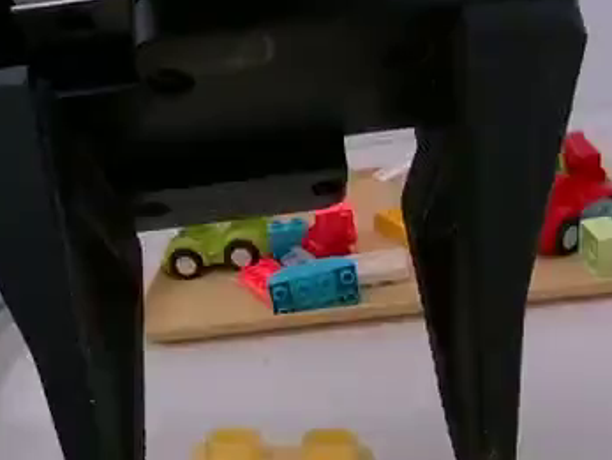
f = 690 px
> I want the depth gap: how far behind pixel (425, 369) is pixel (602, 60)? Tell me briefly.
Something like 14.0 inches.
> I want the depth gap: how far behind pixel (67, 422) is the green car near (216, 245)? Tell me briefly.
Something like 18.6 inches.
> I want the depth gap: how far behind pixel (514, 360) is pixel (265, 383)? Tell me briefly.
Something like 12.7 inches.
